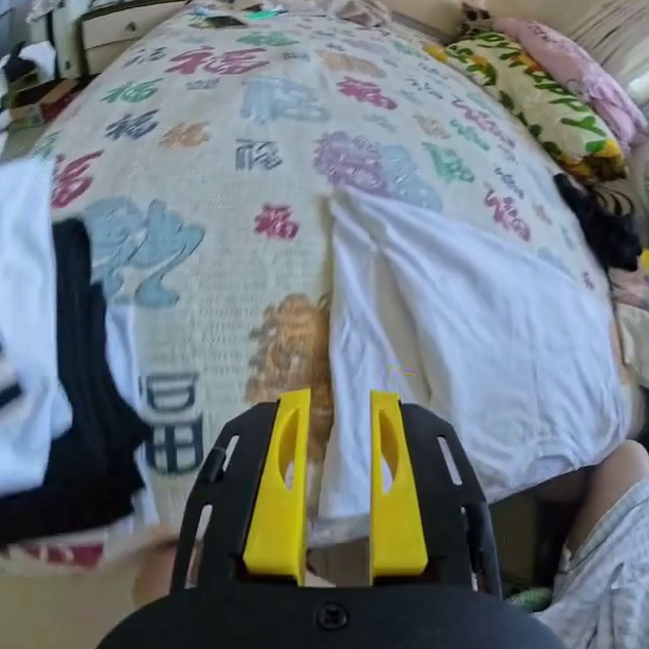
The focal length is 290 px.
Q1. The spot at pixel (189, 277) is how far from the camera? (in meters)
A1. 0.273

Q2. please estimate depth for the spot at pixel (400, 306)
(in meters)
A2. 0.325

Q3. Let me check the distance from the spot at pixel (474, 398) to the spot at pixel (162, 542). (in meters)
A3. 0.342

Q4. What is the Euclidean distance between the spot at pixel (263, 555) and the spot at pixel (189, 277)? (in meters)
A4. 0.268

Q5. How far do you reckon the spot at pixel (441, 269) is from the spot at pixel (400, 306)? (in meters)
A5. 0.093

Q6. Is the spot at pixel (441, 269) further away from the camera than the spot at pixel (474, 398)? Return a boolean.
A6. true

